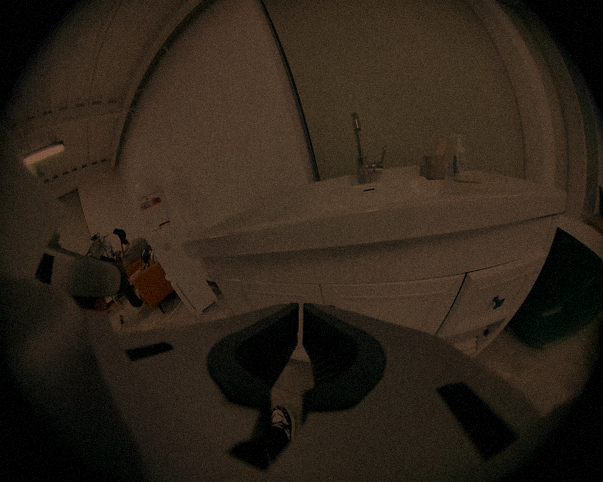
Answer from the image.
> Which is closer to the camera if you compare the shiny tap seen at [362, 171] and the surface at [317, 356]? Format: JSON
{"result": "surface at [317, 356]"}
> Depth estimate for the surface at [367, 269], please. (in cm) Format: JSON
{"result_cm": 22.8}
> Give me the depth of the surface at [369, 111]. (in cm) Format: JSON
{"result_cm": 54.2}
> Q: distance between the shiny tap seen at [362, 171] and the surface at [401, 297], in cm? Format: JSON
{"result_cm": 47.6}
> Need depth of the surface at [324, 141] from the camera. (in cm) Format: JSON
{"result_cm": 68.2}
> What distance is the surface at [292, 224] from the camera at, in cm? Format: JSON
{"result_cm": 20.2}
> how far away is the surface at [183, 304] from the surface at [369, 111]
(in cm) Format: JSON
{"result_cm": 236.4}
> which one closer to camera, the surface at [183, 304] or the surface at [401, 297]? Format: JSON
{"result": "surface at [401, 297]"}
